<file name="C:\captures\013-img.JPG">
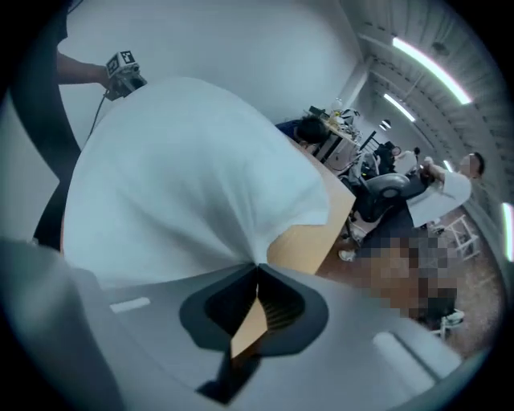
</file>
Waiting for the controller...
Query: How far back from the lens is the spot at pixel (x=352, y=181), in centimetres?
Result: 109.4 centimeters or so.
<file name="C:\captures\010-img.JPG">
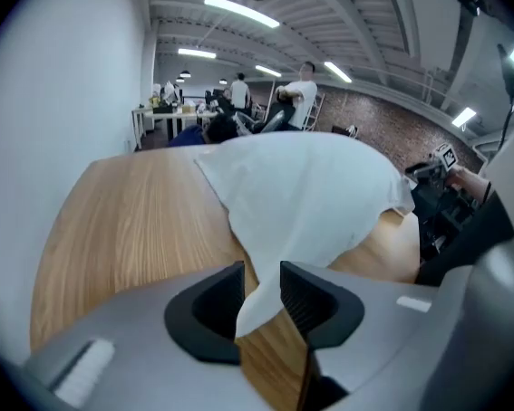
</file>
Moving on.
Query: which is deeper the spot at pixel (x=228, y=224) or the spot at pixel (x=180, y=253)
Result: The spot at pixel (x=228, y=224) is further away.
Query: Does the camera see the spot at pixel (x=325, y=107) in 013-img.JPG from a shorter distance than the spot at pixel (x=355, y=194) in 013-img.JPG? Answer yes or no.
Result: no
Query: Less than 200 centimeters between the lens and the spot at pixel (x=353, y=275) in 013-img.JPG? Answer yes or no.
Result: yes
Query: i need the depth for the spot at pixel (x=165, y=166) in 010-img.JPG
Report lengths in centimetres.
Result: The depth is 34.0 centimeters.
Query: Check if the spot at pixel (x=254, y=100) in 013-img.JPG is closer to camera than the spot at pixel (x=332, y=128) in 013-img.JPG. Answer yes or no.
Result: no
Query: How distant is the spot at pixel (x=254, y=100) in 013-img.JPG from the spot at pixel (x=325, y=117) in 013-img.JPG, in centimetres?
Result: Roughly 103.1 centimeters.
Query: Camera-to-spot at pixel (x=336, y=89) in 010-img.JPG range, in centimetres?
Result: 364.9 centimeters from the camera.
